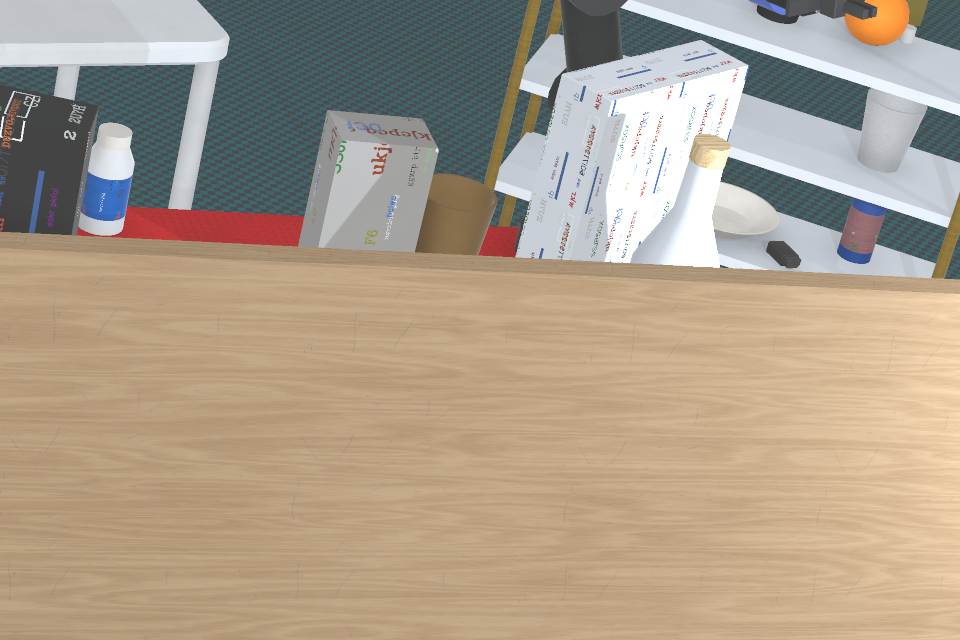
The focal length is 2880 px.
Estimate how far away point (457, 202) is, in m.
2.609
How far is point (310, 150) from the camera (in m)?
4.316
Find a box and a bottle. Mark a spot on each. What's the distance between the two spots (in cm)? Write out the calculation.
Box: at (369, 183), depth ≈ 250.2 cm
Bottle: at (108, 181), depth ≈ 255.9 cm
Gap in the image plane ≈ 23.4 cm
Depth gap = 255.9 - 250.2 = 5.7 cm
Straight-line distance = √(gap in the image plane² + depth gap²) = √(23.4² + 5.7²) = 24.1 cm
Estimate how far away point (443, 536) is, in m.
1.864
